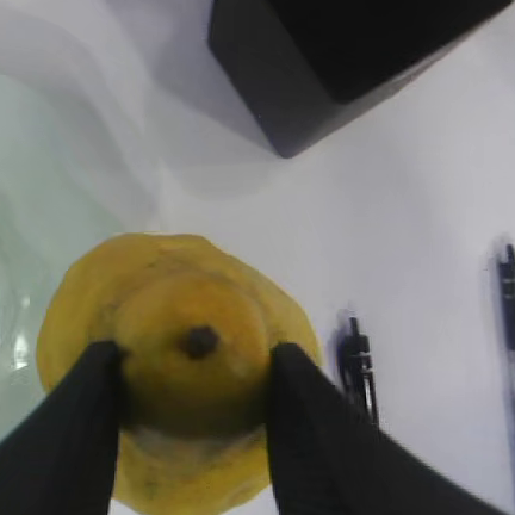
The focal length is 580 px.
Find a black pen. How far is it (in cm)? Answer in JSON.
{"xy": [355, 365], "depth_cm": 28.3}
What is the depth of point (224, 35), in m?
0.26
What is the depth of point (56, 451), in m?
0.08
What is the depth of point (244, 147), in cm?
29.6
